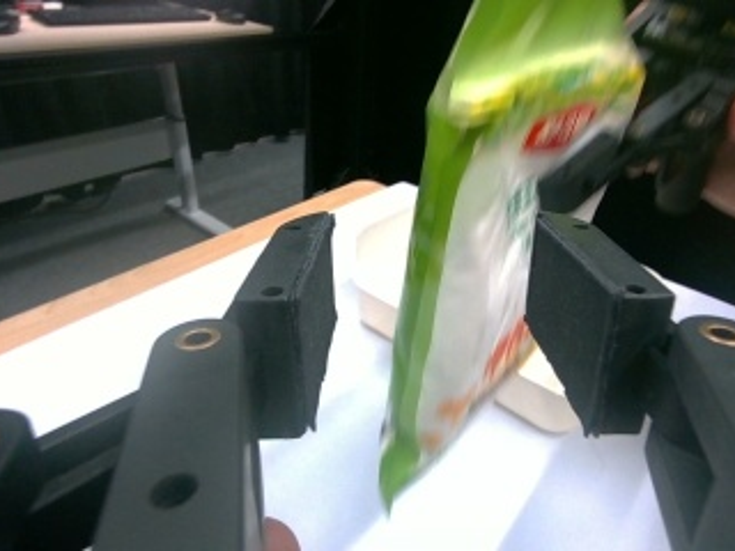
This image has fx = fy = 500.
Q1. Work out how far the point at column 285, row 343 is from the camera's viewpoint. Answer in a sentence.
A1. Looking through the camera, the point at column 285, row 343 is about 0.3 ft away.

Q2. How far is the point at column 540, row 260 to the point at column 285, row 343? Answer in a sentence.
A2. A straight line from the point at column 540, row 260 to the point at column 285, row 343 would be 0.2 ft long.

Q3. please estimate depth for the point at column 19, row 230
Answer in a sentence.
A3. The picture puts the point at column 19, row 230 at a depth of 6.2 ft.

